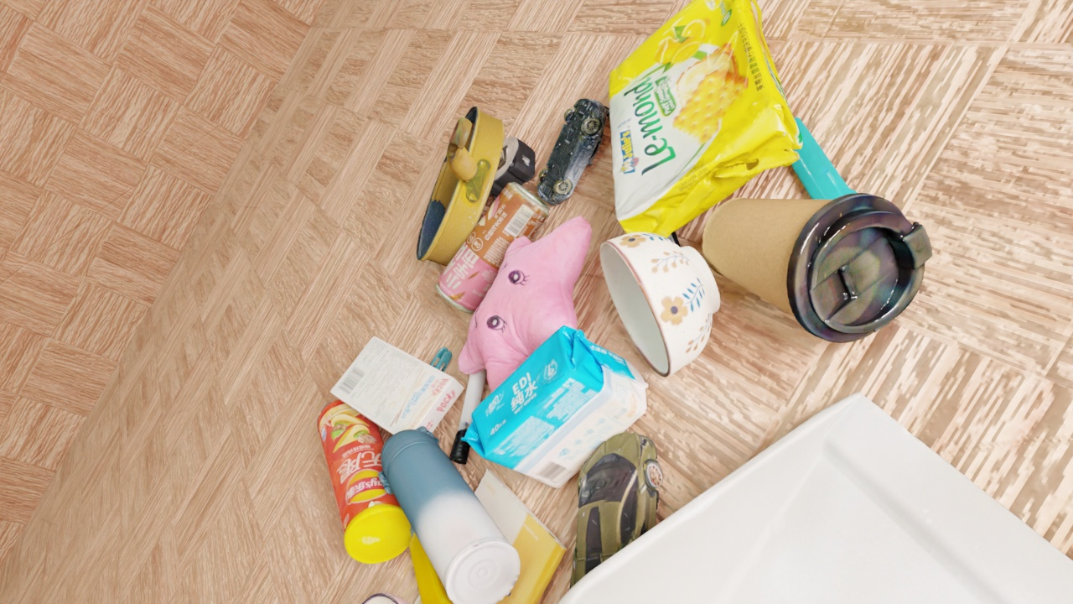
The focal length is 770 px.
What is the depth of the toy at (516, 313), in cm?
72.9
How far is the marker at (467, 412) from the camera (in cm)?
79.5
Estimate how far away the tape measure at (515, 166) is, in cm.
93.7
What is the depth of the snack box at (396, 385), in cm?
86.3
